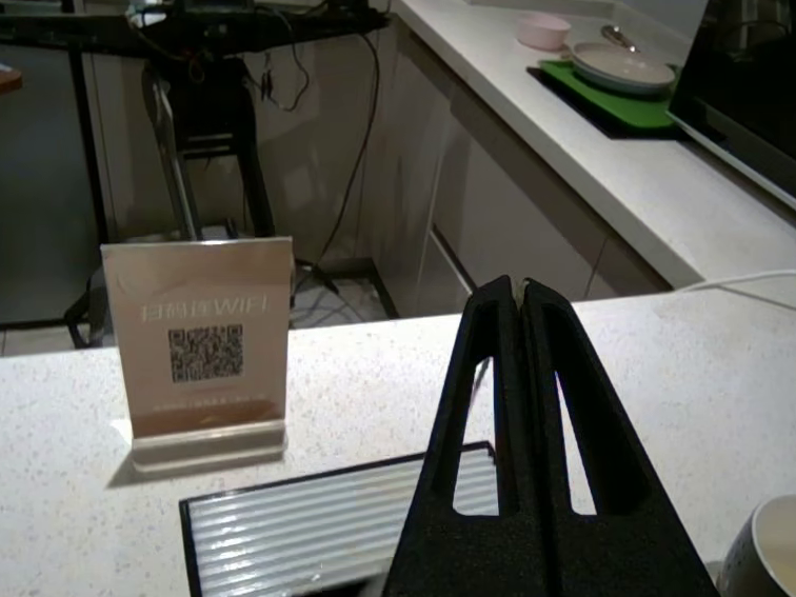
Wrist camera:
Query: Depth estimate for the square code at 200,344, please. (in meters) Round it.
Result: roughly 0.43 m
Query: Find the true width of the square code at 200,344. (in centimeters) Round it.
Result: roughly 4 cm
